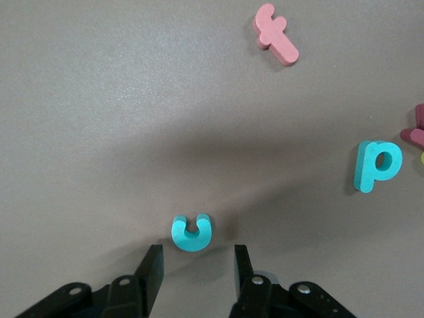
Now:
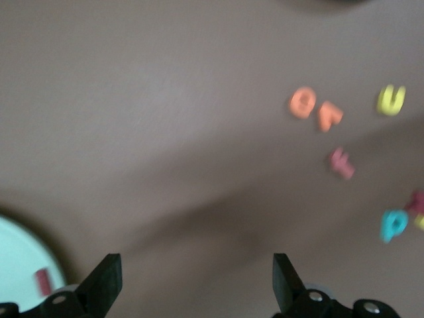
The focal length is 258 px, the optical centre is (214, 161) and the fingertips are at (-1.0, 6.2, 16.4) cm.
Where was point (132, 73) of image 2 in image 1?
out of view
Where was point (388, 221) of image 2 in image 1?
[367, 159]
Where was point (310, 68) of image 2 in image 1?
out of view
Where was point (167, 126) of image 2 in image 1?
out of view
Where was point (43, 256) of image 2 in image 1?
out of view
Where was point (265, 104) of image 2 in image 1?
out of view
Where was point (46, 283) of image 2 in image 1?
out of view
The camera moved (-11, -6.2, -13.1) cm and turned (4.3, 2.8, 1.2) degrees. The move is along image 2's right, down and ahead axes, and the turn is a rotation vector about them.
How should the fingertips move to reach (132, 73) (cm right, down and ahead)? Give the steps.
Match in image 1: out of view, so can't triangulate
Estimated depth: about 24.6 cm
Right of the camera = (x - centre x) * depth / focal length = (132 - 214) * 24.6 / 258 = -7.8 cm
Down from the camera = (y - centre y) * depth / focal length = (73 - 161) * 24.6 / 258 = -8.4 cm
From the fingertips = (right, down, depth) - fingertips = (-7.8, -8.4, 24.6) - (-1.0, 6.2, 16.4) = (-6.8, -14.6, 8.2) cm
Between the fingers? no
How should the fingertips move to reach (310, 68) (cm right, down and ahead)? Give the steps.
Match in image 1: out of view, so can't triangulate
Estimated depth: about 26.4 cm
Right of the camera: about 10.0 cm
Down from the camera: about -9.7 cm
From the fingertips = (right, down, depth) - fingertips = (10.0, -9.7, 26.4) - (-1.0, 6.2, 16.4) = (11.0, -15.9, 10.0) cm
Between the fingers? no
